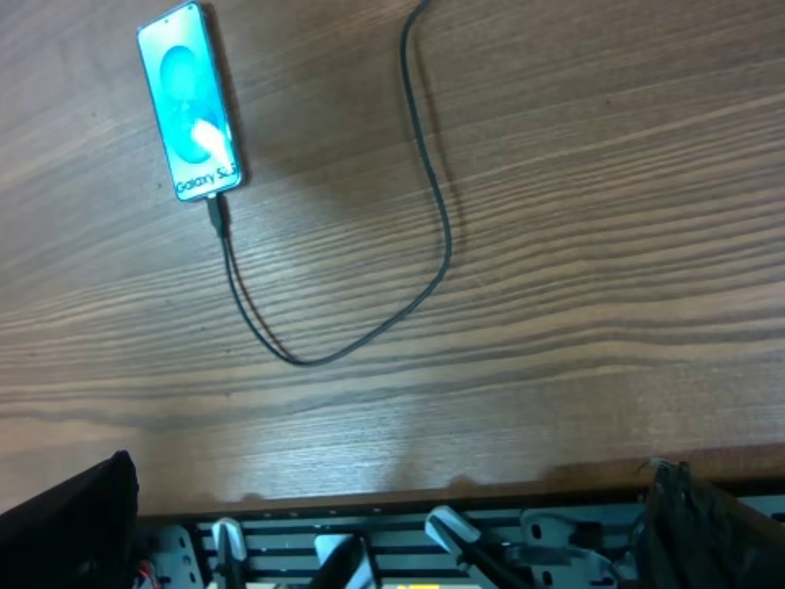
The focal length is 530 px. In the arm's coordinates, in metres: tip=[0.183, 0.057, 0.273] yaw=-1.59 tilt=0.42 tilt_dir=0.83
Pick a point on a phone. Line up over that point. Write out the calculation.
Phone: at (174, 40)
Going straight down, the gripper lands at: (529, 283)
Error right in the picture ≈ -0.282 m
Error up in the picture ≈ 0.183 m
Picture right, in the arm's axes = (cos(yaw), sin(yaw)) = (cos(-1.59), sin(-1.59)) = (-0.019, -1.000)
Picture up, in the arm's axes = (-sin(yaw), cos(yaw)) = (1.000, -0.019)
Move = error right × picture right + error up × picture up = -0.282 × (-0.019, -1.000) + 0.183 × (1.000, -0.019) = (0.188, 0.279) m
New position = tip + move = (0.183, 0.057) + (0.188, 0.279) = (0.371, 0.336) m
Length of the move = √(0.188² + 0.279²) = 0.336 m
Lined up already (within 0.02 m)? 0.336 ≥ 0.02, so no
